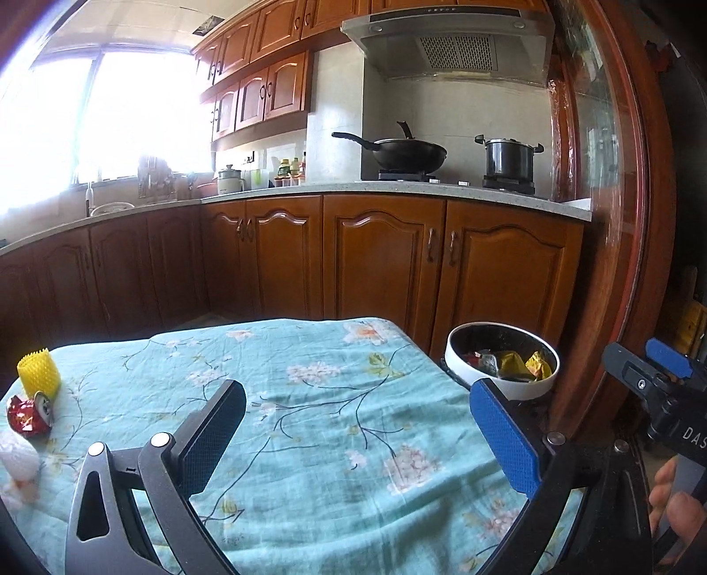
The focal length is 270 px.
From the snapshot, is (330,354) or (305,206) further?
(305,206)

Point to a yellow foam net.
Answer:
(39, 374)

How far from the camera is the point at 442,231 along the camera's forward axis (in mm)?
825

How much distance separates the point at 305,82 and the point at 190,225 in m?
1.041

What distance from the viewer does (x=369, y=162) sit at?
3.988 feet

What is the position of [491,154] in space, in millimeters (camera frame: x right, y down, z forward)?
(523, -588, 874)

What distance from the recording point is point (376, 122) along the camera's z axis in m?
1.198

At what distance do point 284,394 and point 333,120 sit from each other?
1339 millimetres

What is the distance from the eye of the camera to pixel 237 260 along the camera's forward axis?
4.353 ft

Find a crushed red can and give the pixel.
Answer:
(29,414)

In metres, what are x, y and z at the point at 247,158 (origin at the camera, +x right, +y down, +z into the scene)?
(-0.866, -1.137, 1.808)

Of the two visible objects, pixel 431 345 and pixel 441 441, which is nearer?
pixel 441 441

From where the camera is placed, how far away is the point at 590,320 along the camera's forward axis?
0.681 meters

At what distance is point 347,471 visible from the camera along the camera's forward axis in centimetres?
23.0

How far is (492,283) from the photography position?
808mm

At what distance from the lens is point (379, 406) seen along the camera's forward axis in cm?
32.2

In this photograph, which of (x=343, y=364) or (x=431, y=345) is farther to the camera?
(x=431, y=345)

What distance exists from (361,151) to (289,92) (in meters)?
0.617

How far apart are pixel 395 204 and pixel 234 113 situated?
4.749 feet
